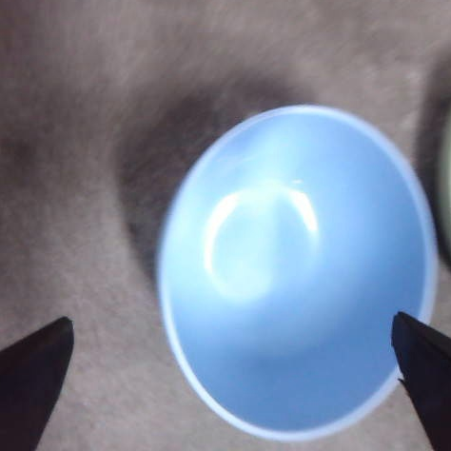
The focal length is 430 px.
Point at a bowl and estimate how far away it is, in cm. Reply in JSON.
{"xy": [295, 270], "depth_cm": 23.6}
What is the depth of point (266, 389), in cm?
20.0
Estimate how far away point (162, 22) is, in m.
0.210
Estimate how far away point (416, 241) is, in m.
0.220
